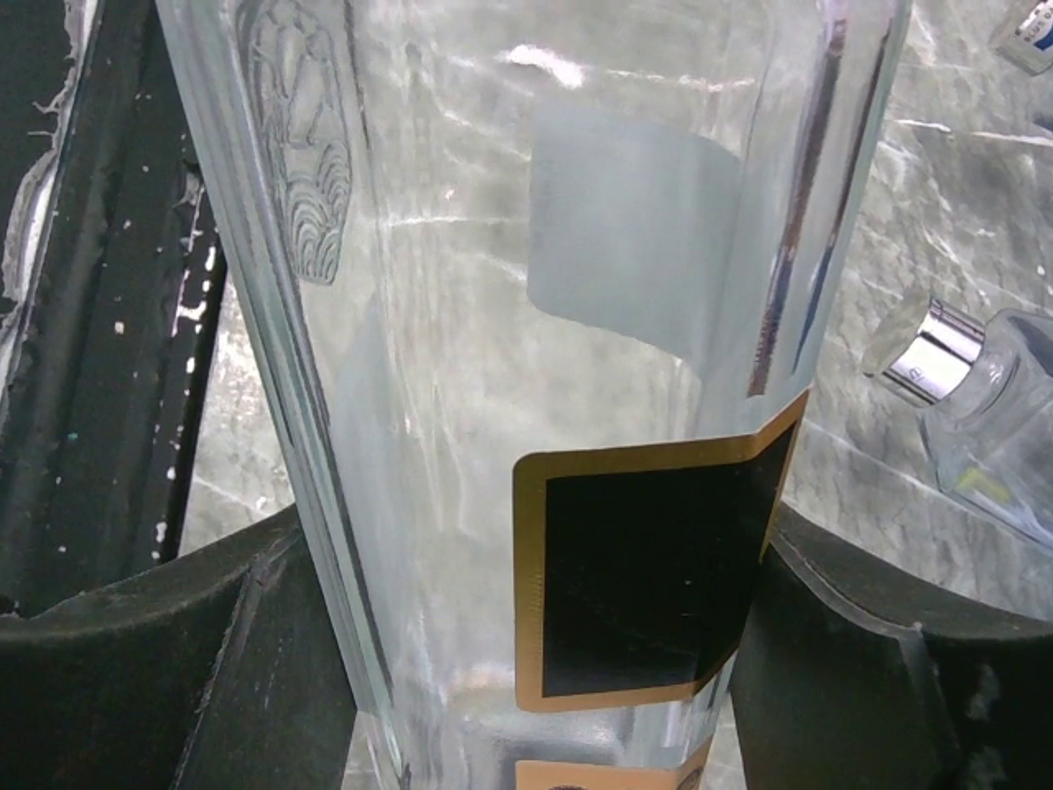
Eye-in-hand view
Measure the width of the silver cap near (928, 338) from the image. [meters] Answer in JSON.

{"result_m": 0.032}

